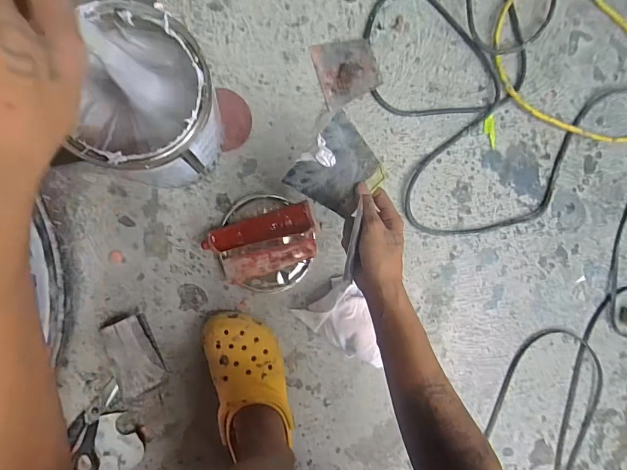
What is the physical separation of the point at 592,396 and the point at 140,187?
879 mm

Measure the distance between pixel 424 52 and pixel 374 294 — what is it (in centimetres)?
43.0

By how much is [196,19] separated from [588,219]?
0.742 meters

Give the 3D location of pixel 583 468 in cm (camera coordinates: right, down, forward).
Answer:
(51.2, 44.2, 70.4)

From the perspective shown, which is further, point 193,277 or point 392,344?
point 193,277

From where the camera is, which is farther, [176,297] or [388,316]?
[176,297]

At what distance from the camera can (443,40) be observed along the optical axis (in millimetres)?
618

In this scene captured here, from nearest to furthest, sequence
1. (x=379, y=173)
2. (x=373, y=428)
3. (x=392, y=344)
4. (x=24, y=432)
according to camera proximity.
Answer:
(x=24, y=432), (x=392, y=344), (x=379, y=173), (x=373, y=428)

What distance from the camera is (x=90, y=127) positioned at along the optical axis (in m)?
0.424

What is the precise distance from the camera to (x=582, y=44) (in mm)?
650

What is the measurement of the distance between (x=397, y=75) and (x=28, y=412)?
0.618 m

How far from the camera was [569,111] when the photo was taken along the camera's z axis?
0.650m

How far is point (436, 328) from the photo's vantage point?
25.19 inches

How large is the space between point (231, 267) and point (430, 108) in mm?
418

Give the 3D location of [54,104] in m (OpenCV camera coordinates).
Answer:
(-0.121, -0.061, 0.174)

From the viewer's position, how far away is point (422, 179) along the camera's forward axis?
24.57 inches

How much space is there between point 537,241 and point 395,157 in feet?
0.988

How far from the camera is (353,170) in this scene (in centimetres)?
46.5

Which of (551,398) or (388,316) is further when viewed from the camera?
(551,398)

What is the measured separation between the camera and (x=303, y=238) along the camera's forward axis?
59.1 centimetres

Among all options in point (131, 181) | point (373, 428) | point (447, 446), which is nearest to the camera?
point (447, 446)

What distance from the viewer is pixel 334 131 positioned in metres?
0.457

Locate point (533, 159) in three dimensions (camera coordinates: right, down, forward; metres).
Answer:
(0.384, -0.131, 0.649)
